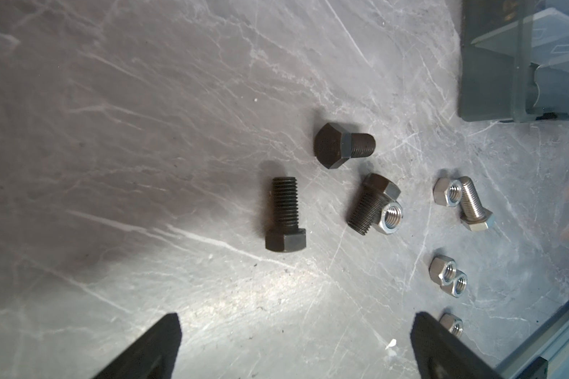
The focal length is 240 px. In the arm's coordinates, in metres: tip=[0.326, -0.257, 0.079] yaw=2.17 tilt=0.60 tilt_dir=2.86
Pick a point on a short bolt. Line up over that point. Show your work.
Short bolt: pixel (338, 144)
Spot straight below the gripper: (251, 267)
Error right in the image ≈ 0.047 m
Error up in the image ≈ 0.071 m
Image right, in the arm's axes = (cos(yaw), sin(yaw)) = (cos(2.17), sin(2.17)) = (-0.564, 0.826)
Image up, in the arm's axes = (-sin(yaw), cos(yaw)) = (-0.826, -0.564)
Move = error right * image right + error up * image up = 0.047 * (-0.564, 0.826) + 0.071 * (-0.826, -0.564) = (-0.085, -0.001) m
Target = tip + move = (0.326, -0.257) + (-0.085, -0.001) = (0.241, -0.258) m
Distance to move = sqrt((-0.085)^2 + (-0.001)^2) = 0.085 m
Lined up already (within 0.02 m)? 0.085 >= 0.02, so no
